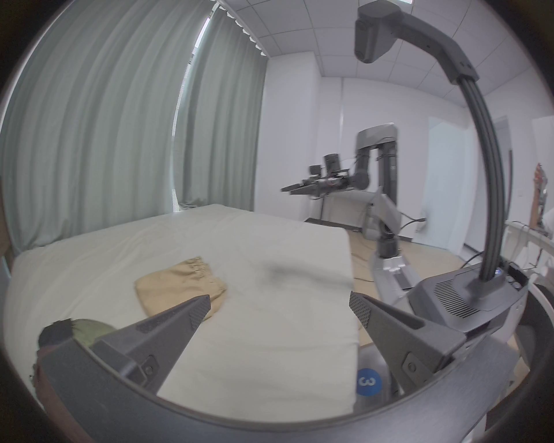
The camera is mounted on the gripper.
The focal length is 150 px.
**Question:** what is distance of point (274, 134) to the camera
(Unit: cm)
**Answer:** 208.3 centimeters.

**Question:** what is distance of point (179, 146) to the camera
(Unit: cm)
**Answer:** 112.3 centimeters.

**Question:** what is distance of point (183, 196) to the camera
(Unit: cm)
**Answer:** 134.7 centimeters.

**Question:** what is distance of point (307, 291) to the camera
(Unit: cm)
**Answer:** 47.1 centimeters.

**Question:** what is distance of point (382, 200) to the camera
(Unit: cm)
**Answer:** 38.2 centimeters.

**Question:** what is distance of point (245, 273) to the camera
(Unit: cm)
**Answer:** 53.2 centimeters.

